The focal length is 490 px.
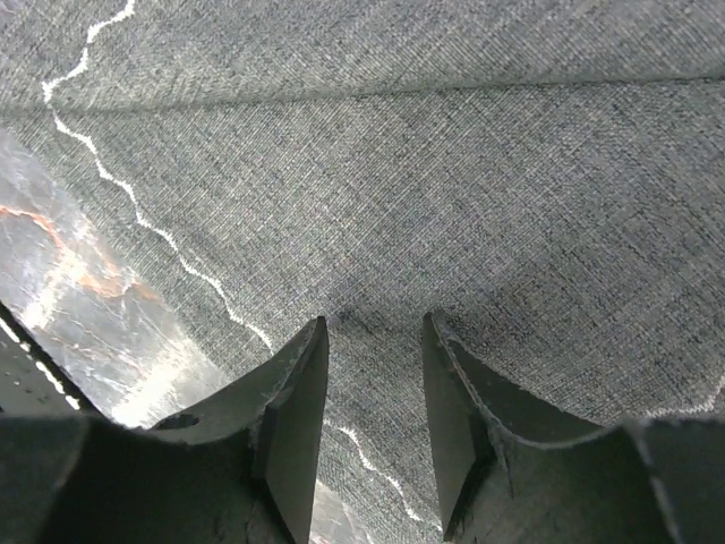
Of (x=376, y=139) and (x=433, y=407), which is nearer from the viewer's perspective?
(x=433, y=407)

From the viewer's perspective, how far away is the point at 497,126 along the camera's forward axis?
0.13 metres

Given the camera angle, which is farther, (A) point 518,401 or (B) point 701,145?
(B) point 701,145

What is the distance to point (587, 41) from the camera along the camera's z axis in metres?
0.12

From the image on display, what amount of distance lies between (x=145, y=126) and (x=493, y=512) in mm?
165

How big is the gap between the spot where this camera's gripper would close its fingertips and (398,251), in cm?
2.5

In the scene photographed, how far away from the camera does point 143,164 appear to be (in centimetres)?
17.6

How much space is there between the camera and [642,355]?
0.13 metres

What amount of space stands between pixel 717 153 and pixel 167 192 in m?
0.17

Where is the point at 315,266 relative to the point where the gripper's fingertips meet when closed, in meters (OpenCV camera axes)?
(-0.019, -0.019, 0.012)

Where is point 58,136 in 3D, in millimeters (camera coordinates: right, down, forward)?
(-114, -51, 186)

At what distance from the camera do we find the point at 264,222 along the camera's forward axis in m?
0.16

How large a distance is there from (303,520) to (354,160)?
98 millimetres

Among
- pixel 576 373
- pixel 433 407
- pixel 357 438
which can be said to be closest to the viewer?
pixel 433 407

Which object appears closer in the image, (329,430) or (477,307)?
(477,307)

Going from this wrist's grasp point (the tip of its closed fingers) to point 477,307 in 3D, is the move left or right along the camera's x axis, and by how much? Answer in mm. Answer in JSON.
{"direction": "right", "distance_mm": 31}

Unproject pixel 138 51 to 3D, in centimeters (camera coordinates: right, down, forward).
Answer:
(-7.2, -7.1, 16.0)

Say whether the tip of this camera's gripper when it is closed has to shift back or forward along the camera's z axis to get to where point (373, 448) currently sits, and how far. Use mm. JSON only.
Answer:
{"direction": "forward", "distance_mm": 21}

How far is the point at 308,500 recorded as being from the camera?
10.9cm

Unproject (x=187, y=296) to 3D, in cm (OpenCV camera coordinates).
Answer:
(-6.4, 0.9, 18.3)

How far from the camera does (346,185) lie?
15.2 centimetres

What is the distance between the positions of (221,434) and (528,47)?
114 millimetres

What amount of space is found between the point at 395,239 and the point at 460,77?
0.161ft

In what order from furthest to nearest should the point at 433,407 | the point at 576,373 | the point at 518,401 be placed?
the point at 576,373
the point at 433,407
the point at 518,401

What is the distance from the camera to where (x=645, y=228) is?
0.415 ft

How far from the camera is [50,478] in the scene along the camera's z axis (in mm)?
32

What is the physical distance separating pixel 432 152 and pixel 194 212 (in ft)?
0.28
